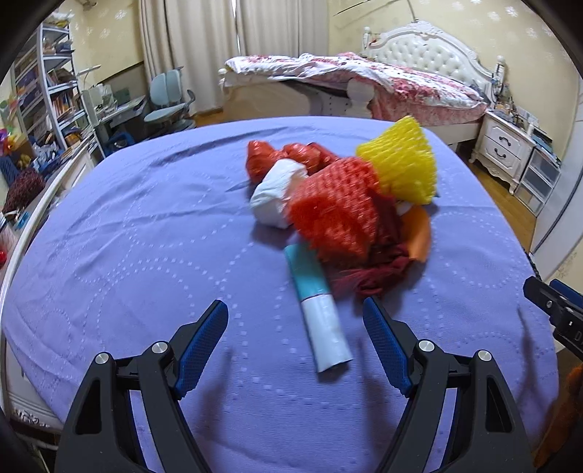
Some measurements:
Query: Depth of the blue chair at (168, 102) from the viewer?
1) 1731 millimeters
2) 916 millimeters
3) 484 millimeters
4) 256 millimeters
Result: 1) 1731 millimeters
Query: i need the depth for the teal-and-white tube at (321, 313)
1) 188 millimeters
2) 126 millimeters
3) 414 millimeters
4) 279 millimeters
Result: 2) 126 millimeters
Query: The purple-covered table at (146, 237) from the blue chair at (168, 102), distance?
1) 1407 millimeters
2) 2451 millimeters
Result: 2) 2451 millimeters
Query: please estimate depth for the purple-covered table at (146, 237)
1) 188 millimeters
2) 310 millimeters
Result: 1) 188 millimeters
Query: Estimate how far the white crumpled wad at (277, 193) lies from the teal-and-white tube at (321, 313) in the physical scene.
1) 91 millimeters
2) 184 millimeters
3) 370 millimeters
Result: 1) 91 millimeters
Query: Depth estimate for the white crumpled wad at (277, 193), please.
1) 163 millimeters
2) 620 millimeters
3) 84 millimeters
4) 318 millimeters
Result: 1) 163 millimeters
